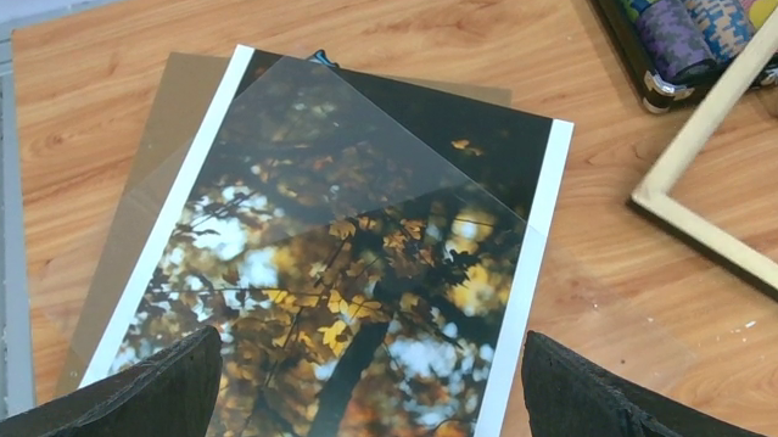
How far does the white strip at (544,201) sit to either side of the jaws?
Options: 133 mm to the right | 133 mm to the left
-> 133 mm to the right
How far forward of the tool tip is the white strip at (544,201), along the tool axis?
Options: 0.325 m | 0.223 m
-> 0.223 m
